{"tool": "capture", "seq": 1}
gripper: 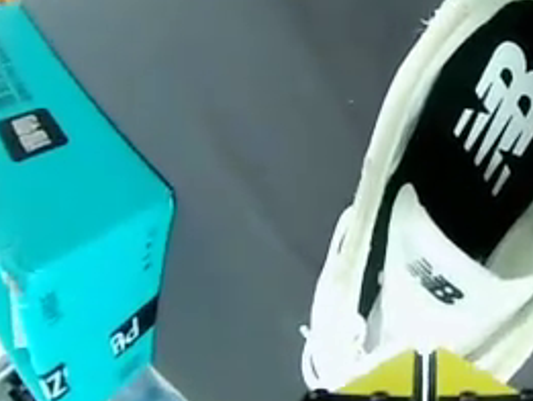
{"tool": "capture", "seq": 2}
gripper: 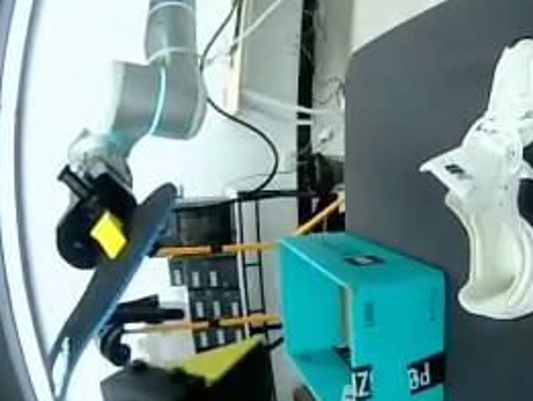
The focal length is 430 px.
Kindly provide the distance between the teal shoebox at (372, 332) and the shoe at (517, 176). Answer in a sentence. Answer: They're about 12.4 inches apart.
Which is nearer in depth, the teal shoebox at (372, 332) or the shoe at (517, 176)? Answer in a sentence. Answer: The shoe sits closer.
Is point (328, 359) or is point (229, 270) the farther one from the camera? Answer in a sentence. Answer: Point (229, 270) is the more distant one.
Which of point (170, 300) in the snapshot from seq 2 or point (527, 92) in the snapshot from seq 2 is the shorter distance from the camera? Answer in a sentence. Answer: Point (527, 92) in the snapshot from seq 2 is in front.
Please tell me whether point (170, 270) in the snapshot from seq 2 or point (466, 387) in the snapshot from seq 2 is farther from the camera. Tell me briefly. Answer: Point (170, 270) in the snapshot from seq 2, I'd say.
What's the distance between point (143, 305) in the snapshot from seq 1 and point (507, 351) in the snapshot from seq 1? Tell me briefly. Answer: About 14.2 inches.
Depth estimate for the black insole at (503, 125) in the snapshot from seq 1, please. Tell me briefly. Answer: About 5.6 inches from the camera.
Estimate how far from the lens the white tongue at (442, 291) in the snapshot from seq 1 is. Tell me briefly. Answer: Close to 4.9 inches.
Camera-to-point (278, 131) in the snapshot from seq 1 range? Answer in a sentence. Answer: The camera is 10.3 inches from point (278, 131) in the snapshot from seq 1.
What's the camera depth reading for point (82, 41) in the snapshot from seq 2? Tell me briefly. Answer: Somewhere near 120.9 inches.
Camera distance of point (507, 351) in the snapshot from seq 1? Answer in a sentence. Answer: I'd say 4.4 inches.
